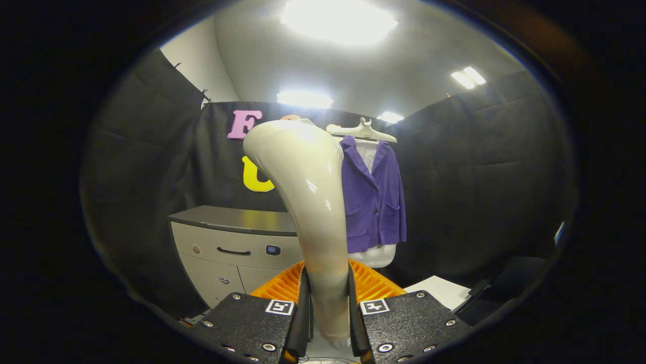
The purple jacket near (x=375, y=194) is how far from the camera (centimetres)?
74.4 centimeters

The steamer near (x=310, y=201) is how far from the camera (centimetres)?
10.4 centimeters

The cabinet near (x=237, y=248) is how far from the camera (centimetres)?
41.7 centimeters

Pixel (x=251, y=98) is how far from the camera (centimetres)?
238.1 centimeters

